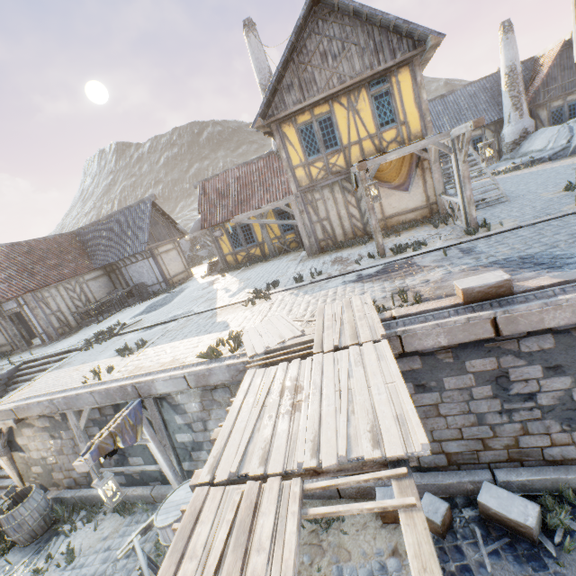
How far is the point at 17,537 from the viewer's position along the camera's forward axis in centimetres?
752

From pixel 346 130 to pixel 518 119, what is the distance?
14.4m

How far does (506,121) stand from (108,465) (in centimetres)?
2690

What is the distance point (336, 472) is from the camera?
113 inches

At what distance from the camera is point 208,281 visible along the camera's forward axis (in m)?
17.3

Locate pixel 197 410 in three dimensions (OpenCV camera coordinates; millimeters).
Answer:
(-2125, 2886, 6766)

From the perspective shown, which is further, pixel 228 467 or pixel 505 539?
pixel 505 539

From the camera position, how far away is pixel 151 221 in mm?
19312

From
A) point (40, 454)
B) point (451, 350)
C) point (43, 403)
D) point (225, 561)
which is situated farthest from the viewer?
point (40, 454)

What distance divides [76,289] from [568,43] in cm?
3263

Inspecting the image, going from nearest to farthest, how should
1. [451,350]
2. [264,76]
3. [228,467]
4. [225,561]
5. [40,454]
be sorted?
1. [225,561]
2. [228,467]
3. [451,350]
4. [40,454]
5. [264,76]

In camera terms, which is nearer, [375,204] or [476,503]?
[476,503]

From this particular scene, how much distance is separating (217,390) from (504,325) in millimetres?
5647

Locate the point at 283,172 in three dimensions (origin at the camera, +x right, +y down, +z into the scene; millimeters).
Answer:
(-284, -6645, 16547)

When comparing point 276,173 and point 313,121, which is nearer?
point 313,121

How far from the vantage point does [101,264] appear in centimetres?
1897

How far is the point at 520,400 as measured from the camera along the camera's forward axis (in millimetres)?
4887

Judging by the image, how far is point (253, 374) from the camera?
15.8 feet

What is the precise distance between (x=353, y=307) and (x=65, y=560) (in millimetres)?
9120

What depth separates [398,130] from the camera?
37.0 ft

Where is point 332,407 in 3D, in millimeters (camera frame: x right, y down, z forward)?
(544, 1457, 3520)

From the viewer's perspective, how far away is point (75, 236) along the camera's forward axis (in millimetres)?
21094

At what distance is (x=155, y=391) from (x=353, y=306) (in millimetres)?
4955
